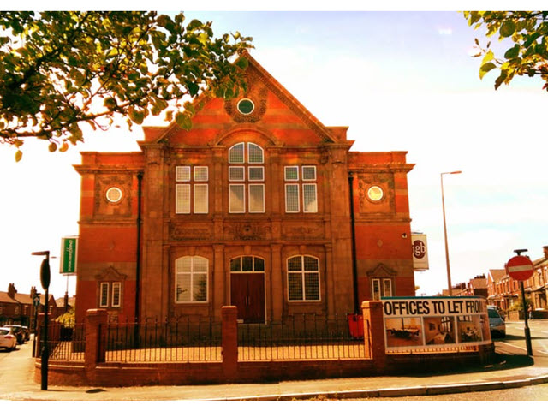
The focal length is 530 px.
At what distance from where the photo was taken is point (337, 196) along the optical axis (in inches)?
1027

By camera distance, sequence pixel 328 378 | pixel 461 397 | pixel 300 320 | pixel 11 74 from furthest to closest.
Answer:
1. pixel 300 320
2. pixel 328 378
3. pixel 461 397
4. pixel 11 74

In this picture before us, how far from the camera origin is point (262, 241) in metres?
25.5

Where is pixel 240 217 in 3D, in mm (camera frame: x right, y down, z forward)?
(-1641, 602, 25656)

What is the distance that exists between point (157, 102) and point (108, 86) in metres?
0.88

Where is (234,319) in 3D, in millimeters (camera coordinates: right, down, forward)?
(-1154, 3314, 15328)

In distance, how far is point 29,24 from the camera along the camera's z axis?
25.8ft

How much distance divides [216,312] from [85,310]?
20.3 feet

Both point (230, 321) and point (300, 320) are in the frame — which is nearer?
point (230, 321)

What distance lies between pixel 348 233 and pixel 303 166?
4059mm

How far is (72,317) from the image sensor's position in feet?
117

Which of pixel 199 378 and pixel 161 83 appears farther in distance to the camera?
pixel 199 378

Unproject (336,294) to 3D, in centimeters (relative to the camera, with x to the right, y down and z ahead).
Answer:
(295, 421, 2509)

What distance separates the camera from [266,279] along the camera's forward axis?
25.3m

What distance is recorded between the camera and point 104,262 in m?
25.5

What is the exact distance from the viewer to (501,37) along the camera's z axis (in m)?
7.24

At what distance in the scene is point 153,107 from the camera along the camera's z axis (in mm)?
8477

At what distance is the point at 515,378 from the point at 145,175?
60.7 feet

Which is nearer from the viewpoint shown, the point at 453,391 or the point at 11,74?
the point at 11,74

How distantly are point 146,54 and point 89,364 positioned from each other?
10.5 metres

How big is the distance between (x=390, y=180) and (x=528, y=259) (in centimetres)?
1020

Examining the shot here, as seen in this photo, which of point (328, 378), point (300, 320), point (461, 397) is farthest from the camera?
point (300, 320)

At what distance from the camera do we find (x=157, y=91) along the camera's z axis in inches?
332
